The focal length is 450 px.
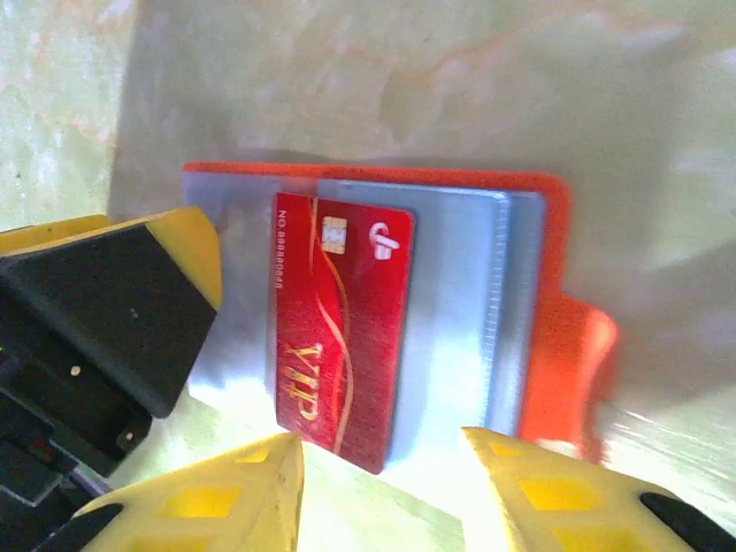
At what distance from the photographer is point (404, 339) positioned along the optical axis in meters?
0.134

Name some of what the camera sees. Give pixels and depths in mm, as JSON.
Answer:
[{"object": "red card", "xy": [339, 328], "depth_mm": 145}]

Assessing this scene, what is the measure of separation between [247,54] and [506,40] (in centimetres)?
9.5

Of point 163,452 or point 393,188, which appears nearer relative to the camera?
point 393,188

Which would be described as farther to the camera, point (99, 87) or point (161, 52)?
point (99, 87)

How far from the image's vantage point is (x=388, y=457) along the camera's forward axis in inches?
5.70

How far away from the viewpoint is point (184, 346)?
14.0 cm

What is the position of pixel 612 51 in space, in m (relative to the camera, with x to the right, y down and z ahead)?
(0.056, -0.052, 0.103)

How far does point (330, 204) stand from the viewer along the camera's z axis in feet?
0.462

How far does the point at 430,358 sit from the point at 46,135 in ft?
0.843

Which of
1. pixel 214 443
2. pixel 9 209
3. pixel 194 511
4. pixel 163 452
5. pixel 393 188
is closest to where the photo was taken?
pixel 194 511

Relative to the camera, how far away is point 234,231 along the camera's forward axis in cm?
17.8

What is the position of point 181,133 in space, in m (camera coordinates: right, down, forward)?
(-0.080, -0.060, 0.188)

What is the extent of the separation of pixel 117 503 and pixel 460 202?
0.097 m

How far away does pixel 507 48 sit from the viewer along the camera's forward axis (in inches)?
4.53

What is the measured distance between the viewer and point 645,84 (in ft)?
0.330

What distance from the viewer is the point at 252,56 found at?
16.1cm

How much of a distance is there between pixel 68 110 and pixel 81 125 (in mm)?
14
